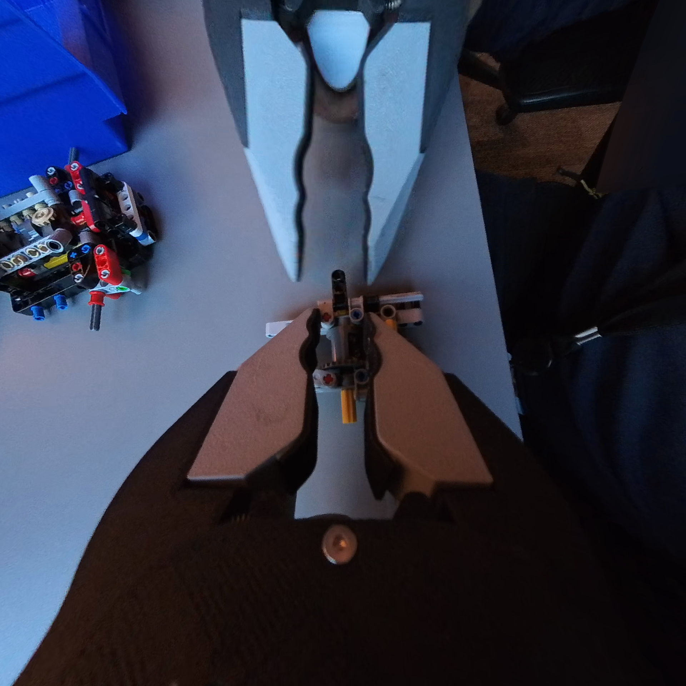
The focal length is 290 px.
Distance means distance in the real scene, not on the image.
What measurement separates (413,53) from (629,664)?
171mm

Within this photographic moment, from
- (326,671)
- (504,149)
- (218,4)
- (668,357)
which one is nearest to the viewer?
(326,671)

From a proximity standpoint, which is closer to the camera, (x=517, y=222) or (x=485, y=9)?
(x=485, y=9)

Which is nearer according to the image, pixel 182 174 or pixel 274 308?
pixel 274 308

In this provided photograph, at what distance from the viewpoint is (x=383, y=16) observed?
4.38 inches

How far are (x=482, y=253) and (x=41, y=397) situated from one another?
283 millimetres

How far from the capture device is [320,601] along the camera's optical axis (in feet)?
0.14

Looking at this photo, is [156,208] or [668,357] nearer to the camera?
[668,357]

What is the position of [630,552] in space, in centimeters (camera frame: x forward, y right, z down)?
(21.5, 21.5, 15.7)

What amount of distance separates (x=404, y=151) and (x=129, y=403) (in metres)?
0.20

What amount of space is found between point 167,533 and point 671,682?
1.117 feet

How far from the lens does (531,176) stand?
0.96 m

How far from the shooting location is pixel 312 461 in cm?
7.7

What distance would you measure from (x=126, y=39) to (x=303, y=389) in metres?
0.35

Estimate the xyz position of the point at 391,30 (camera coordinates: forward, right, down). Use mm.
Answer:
(107, 18, -116)

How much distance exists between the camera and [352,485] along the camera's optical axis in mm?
153

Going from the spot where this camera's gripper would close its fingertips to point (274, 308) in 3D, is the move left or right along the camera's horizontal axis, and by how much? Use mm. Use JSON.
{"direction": "left", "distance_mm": 42}

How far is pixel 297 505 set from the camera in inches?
5.99

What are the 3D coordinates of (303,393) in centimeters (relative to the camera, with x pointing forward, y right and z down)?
(8.7, -1.2, 1.5)

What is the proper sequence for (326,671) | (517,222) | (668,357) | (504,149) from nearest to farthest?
(326,671), (668,357), (517,222), (504,149)

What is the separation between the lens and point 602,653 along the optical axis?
4.1 centimetres

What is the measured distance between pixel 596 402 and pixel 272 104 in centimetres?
24.9

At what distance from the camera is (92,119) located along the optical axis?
7.22 inches

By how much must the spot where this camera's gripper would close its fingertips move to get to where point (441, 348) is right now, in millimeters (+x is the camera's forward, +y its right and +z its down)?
(14, 57, 18)

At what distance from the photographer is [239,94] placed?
0.382 feet

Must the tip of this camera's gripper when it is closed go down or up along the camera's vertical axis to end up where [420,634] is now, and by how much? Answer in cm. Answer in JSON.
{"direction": "down", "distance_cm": 5.6}

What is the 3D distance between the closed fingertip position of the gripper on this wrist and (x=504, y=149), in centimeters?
119.2
